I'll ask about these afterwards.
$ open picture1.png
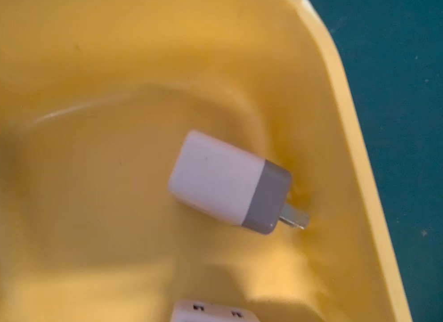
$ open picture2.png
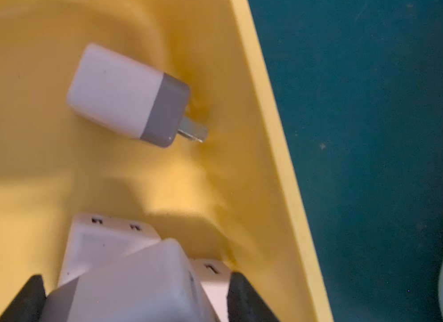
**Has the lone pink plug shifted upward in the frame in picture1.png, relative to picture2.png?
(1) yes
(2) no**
2

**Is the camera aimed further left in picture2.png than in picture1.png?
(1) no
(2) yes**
1

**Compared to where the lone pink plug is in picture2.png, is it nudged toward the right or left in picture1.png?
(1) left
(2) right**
2

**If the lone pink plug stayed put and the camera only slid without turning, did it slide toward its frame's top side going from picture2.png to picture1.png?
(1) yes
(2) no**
1

